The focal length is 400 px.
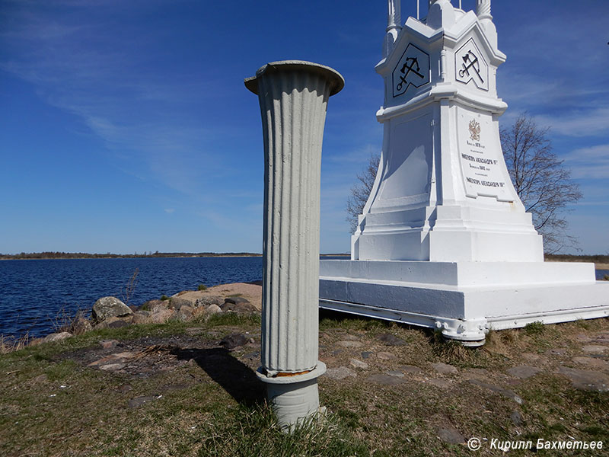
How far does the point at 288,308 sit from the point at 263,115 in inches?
62.1

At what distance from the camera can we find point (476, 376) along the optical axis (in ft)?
14.3

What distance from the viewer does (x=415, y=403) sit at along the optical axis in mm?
3553

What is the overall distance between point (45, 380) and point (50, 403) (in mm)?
756

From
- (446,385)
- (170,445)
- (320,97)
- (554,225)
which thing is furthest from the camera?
(554,225)

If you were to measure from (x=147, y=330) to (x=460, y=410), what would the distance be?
505 cm

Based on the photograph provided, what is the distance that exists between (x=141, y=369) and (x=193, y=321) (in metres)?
3.32

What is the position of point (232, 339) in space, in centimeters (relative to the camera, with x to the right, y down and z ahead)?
(-98, 151, 551)

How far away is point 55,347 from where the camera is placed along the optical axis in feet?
18.3

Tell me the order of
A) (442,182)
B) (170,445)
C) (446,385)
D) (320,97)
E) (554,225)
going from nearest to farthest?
(170,445) < (320,97) < (446,385) < (442,182) < (554,225)

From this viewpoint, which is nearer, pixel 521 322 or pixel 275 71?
pixel 275 71

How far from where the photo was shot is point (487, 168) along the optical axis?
27.1 ft

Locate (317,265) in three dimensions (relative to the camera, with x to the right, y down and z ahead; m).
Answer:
(0.10, 0.29, 3.16)

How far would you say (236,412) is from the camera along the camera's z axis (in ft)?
10.3

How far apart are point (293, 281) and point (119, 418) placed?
67.8 inches

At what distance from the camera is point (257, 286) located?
2119cm

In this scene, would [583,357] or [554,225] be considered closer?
[583,357]

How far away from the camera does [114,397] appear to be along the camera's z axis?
358cm

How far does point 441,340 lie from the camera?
540 centimetres

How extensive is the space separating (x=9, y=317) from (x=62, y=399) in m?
16.6

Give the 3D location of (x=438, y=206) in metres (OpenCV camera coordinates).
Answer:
(2.46, -0.41, 7.39)

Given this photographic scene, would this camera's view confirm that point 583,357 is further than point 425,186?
No

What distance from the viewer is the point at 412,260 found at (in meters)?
7.27
